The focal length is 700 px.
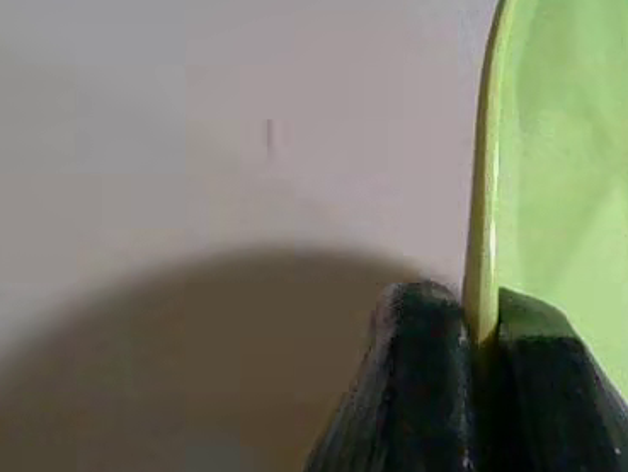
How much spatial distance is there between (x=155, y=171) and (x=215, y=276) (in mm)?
49

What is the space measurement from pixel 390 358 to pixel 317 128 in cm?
23.3

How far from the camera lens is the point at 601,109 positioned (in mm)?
190

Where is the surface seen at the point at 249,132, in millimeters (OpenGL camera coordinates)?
(-24, 40, -278)

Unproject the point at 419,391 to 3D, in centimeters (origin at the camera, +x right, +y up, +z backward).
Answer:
(1.0, -1.5, -6.6)

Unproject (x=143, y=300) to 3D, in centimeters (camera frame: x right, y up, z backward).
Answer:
(-4.8, -1.9, -20.5)

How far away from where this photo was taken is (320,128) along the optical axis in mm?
297

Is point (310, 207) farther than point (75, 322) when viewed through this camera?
Yes

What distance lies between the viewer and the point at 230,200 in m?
0.247

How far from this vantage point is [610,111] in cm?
19.2

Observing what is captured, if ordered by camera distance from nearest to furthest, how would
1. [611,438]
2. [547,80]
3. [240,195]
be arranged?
1. [611,438]
2. [547,80]
3. [240,195]

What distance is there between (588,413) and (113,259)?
0.171 m

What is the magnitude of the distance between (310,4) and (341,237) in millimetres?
177

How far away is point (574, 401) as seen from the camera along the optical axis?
64mm

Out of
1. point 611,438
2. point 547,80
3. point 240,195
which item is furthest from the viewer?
point 240,195

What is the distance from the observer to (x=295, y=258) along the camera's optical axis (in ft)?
0.778

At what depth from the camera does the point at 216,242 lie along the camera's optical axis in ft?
0.755

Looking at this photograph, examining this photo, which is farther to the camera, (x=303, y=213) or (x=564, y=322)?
(x=303, y=213)

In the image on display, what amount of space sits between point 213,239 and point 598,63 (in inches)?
5.08

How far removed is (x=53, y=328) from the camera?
189 mm

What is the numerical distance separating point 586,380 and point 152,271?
0.540 ft

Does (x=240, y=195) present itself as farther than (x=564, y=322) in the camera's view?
Yes

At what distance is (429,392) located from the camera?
6.6 centimetres
